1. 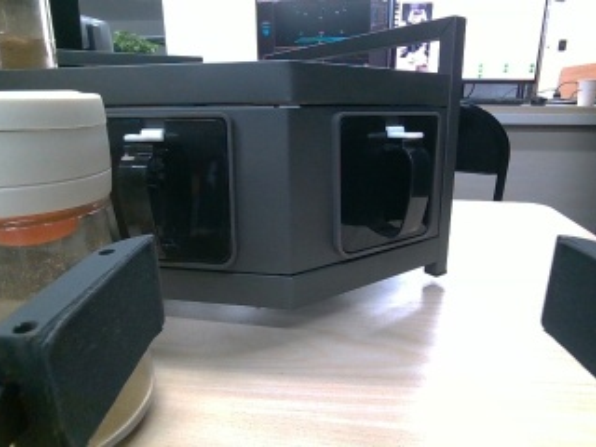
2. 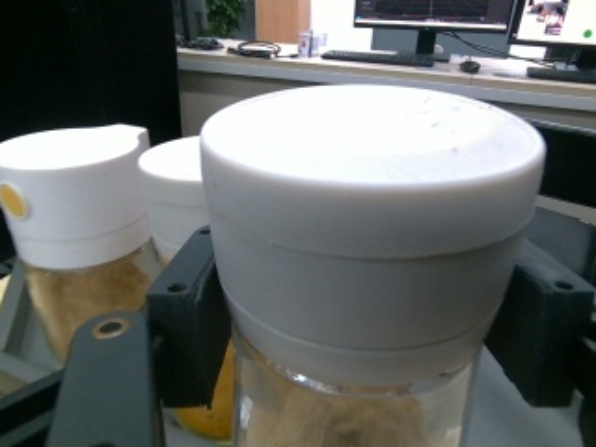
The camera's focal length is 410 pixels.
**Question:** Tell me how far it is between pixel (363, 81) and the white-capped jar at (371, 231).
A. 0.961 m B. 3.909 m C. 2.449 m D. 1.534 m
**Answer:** D

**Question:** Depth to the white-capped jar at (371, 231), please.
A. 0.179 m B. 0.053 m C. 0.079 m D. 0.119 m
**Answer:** B

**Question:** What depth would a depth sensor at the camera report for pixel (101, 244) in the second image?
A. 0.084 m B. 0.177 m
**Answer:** B

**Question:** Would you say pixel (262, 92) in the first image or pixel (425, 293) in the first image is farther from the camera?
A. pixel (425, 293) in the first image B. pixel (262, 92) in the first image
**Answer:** A

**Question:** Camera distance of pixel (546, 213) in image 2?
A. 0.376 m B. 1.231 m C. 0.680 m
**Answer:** B

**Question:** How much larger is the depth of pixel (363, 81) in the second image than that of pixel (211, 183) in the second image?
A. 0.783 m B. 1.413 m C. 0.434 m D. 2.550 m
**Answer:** B

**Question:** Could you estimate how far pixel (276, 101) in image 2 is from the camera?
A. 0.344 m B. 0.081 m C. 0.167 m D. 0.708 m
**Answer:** B

